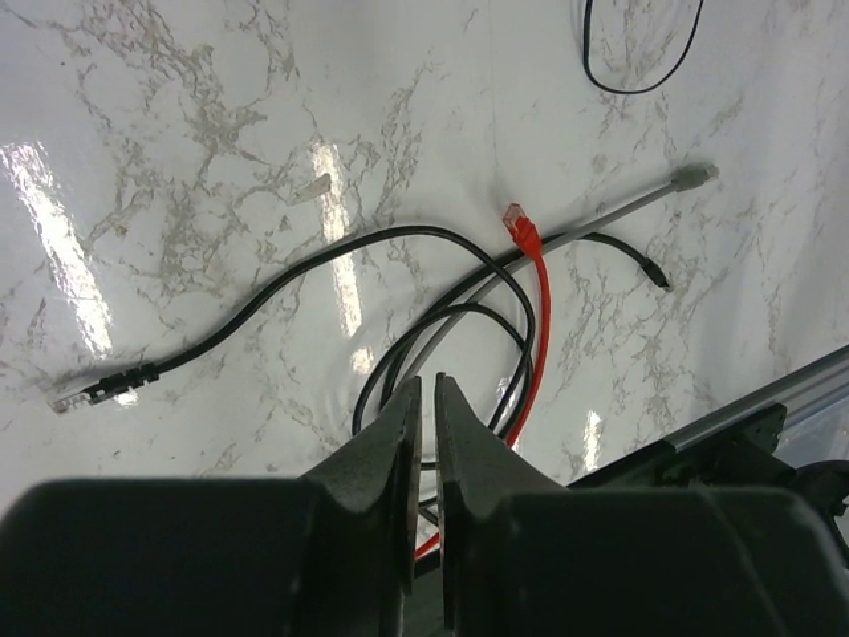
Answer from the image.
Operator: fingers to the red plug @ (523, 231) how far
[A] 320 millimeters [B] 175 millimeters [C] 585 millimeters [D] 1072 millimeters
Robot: [B] 175 millimeters
